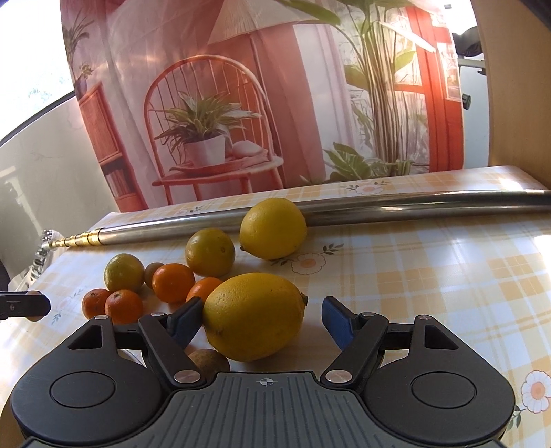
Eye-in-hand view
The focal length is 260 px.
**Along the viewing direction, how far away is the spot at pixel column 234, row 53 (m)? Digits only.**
0.523

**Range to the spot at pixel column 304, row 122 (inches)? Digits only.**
23.7

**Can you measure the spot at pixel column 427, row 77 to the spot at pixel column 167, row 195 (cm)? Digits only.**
87.4

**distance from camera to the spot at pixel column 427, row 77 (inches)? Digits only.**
16.5

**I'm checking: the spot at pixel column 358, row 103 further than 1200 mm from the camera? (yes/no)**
no

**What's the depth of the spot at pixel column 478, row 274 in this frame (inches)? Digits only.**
6.0

